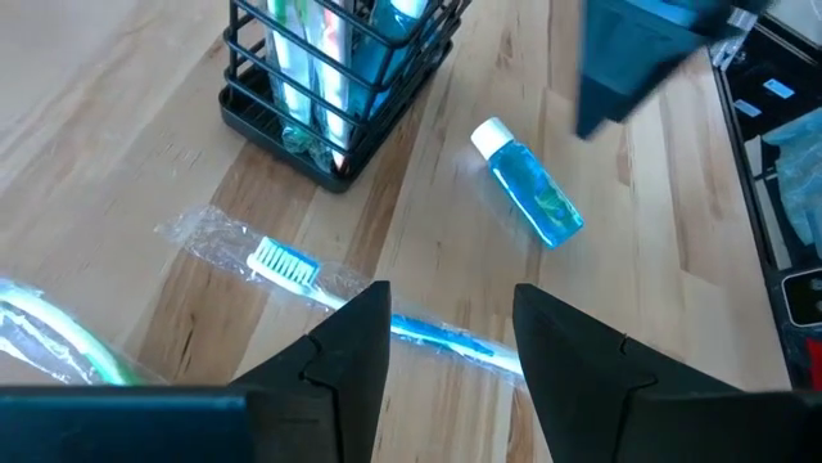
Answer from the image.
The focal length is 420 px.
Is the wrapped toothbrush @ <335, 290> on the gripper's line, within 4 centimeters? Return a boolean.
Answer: False
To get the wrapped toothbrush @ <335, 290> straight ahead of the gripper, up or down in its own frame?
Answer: Down
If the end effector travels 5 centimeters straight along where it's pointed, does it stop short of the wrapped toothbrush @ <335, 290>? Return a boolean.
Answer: True
